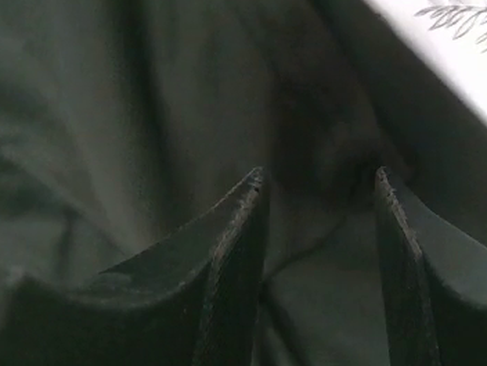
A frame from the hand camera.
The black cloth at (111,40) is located 7.8cm from the end effector's fingertips.
